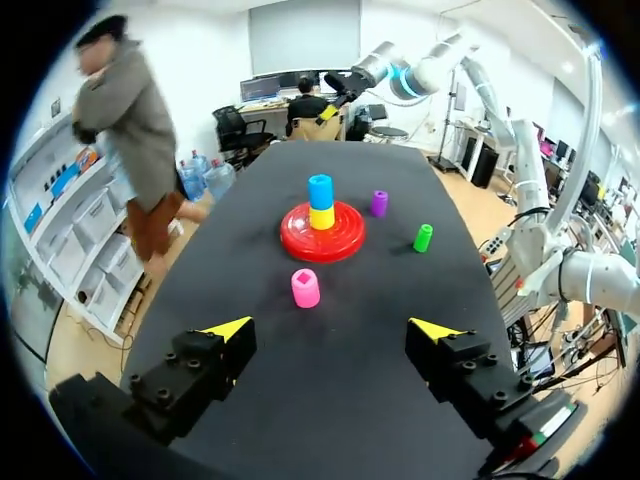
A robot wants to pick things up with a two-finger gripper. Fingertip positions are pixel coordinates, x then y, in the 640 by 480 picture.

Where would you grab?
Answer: [[287, 294], [324, 287]]

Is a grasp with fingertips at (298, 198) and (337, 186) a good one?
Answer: Yes

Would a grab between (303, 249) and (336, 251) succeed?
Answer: No

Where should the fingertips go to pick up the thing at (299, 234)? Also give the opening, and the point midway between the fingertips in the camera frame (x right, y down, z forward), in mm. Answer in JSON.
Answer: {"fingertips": [[303, 194], [337, 192]], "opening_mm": 62, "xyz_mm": [-17, -92, 373]}

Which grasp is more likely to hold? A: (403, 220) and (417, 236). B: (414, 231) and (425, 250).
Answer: B

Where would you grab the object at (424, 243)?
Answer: [[411, 236], [432, 244]]

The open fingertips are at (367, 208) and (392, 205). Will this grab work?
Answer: Yes

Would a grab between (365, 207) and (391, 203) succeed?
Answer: Yes

